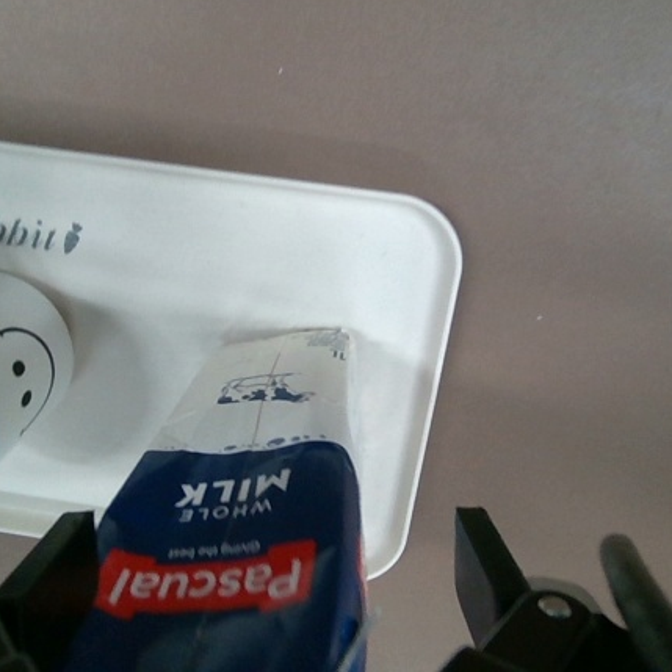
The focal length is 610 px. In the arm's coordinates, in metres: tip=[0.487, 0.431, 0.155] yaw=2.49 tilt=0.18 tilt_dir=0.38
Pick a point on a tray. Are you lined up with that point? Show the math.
Tray: at (163, 260)
Spot straight below the gripper: (275, 519)
Offset right in the image ≈ -0.077 m
Offset up in the image ≈ 0.040 m
Image right, in the arm's axes = (cos(yaw), sin(yaw)) = (cos(2.49), sin(2.49)) = (-0.795, 0.606)
Image up, in the arm's axes = (-sin(yaw), cos(yaw)) = (-0.606, -0.795)
Move = offset right × image right + offset up × image up = -0.077 × (-0.795, 0.606) + 0.040 × (-0.606, -0.795) = (0.037, -0.078) m
Goal = tip + move = (0.487, 0.431) + (0.037, -0.078) = (0.524, 0.353) m
Distance to move = √(0.037² + (-0.078)²) = 0.086 m
Lined up (within 0.02 m)? 0.086 ≥ 0.02, so no
